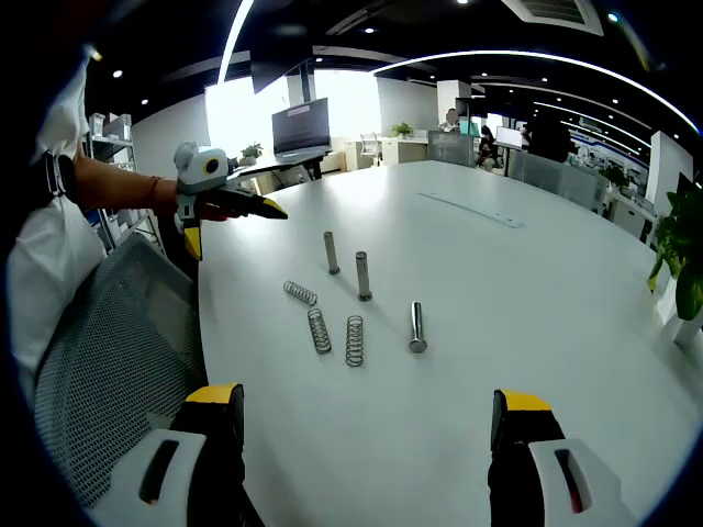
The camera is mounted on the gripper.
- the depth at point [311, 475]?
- Approx. 0.120 m
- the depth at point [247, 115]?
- Approx. 2.952 m
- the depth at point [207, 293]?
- Approx. 0.303 m
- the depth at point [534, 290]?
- Approx. 0.253 m
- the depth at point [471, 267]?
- Approx. 0.306 m
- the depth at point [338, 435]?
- Approx. 0.148 m
